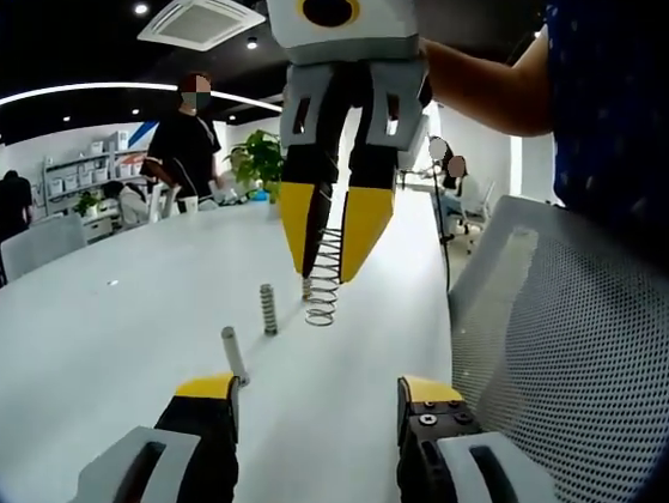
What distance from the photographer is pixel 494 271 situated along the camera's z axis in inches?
10.67

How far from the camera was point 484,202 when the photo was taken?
3316mm

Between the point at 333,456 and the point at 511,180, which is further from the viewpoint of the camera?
the point at 511,180

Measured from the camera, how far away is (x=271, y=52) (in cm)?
314.0

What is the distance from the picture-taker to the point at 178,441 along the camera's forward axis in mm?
47

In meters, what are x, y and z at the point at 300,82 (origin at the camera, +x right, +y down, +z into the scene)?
(-0.019, -0.103, 0.128)

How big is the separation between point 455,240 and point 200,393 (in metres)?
3.75

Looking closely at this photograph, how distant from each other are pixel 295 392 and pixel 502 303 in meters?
0.23

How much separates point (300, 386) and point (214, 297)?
0.22m

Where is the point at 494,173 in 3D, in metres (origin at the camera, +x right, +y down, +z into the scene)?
(2.938, -1.451, 3.802)

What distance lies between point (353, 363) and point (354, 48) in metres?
0.25

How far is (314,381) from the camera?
201 millimetres

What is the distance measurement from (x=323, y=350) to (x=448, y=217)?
334.4cm

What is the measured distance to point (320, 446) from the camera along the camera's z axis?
0.14 meters

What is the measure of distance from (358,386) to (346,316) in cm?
11.2

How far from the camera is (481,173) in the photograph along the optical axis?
12.977 ft

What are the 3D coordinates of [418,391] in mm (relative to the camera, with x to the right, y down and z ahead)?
(35, 57, 89)

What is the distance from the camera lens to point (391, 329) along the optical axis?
274 mm

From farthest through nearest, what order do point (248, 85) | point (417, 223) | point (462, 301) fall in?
point (248, 85) > point (417, 223) > point (462, 301)

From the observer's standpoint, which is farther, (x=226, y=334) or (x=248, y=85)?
(x=248, y=85)

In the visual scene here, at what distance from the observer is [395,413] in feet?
0.54

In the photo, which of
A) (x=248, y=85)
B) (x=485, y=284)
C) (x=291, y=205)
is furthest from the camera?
(x=248, y=85)

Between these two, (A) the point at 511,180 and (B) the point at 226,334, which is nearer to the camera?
(B) the point at 226,334
